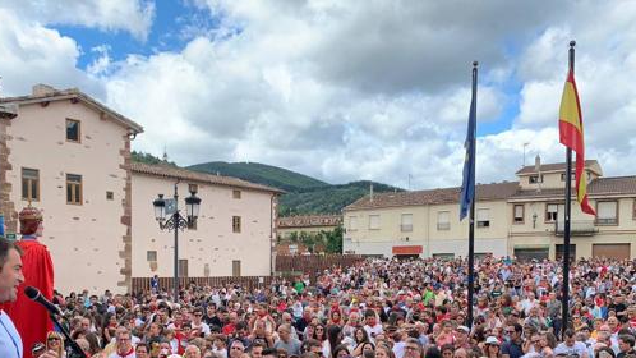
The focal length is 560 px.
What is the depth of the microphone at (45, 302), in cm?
288.3
